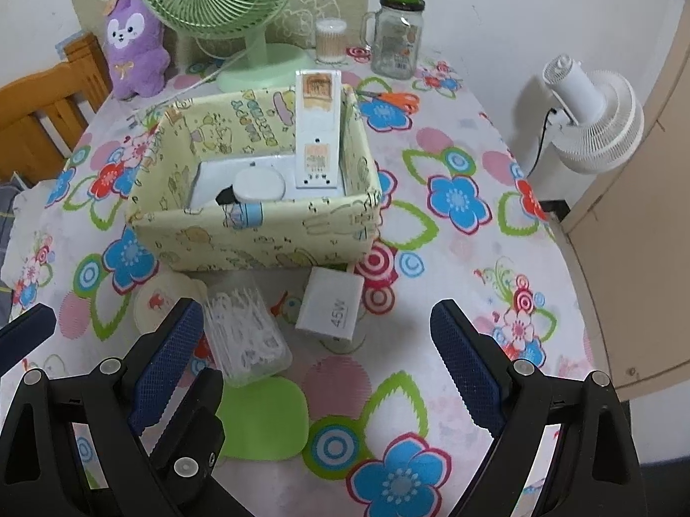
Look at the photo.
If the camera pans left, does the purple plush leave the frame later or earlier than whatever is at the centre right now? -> Later.
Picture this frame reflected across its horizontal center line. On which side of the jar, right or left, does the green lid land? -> Left.
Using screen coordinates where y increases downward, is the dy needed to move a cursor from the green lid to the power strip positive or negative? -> Negative.
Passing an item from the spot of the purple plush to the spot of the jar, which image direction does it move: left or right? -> Right.
